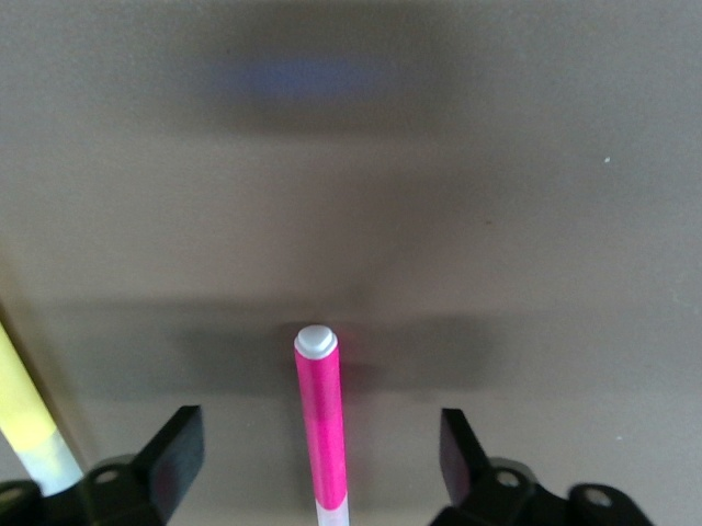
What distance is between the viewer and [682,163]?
12.9cm

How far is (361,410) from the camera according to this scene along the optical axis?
0.585 feet

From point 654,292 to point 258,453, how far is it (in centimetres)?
17.3

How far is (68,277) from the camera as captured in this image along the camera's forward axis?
145 mm

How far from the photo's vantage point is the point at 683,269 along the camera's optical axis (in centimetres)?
14.7

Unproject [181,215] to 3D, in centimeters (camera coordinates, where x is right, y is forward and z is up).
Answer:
(-5.5, 13.4, 1.6)

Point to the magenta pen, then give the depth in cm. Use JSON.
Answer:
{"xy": [318, 415], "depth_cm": 16.4}

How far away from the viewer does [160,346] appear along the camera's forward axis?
160 millimetres

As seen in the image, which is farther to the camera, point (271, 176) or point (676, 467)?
point (676, 467)

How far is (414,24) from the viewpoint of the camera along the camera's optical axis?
110 mm

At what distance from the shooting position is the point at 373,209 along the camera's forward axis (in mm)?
134

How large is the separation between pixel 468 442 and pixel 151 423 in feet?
0.437

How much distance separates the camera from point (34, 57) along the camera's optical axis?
0.367ft

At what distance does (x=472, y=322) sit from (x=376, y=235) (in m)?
0.051

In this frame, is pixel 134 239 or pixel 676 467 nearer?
pixel 134 239

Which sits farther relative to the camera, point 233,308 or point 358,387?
point 358,387

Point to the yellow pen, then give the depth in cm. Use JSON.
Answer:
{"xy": [27, 429], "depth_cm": 16.9}

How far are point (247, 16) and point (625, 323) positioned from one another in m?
0.163

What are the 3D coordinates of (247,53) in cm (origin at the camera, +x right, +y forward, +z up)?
(-2.8, 11.2, 5.6)
